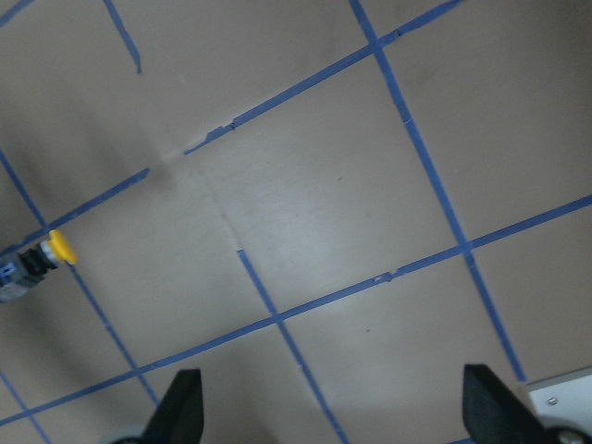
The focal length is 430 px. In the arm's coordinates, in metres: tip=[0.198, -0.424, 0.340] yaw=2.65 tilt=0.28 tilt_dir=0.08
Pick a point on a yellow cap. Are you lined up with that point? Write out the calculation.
Yellow cap: at (60, 247)
Where the gripper would land: (380, 201)
Error right in the picture ~ -0.297 m
Error up in the picture ~ -0.025 m
Picture right, in the arm's axes = (cos(yaw), sin(yaw)) = (cos(2.65), sin(2.65)) = (-0.882, 0.472)
Picture up, in the arm's axes = (-sin(yaw), cos(yaw)) = (-0.472, -0.882)
Move = error right * picture right + error up * picture up = -0.297 * (-0.882, 0.472) + (-0.025) * (-0.472, -0.882) = (0.274, -0.118) m
New position = tip + move = (0.198, -0.424) + (0.274, -0.118) = (0.472, -0.542) m
Length of the move = sqrt(0.274**2 + (-0.118)**2) = 0.298 m
Lined up (within 0.02 m)? 0.298 >= 0.02, so no
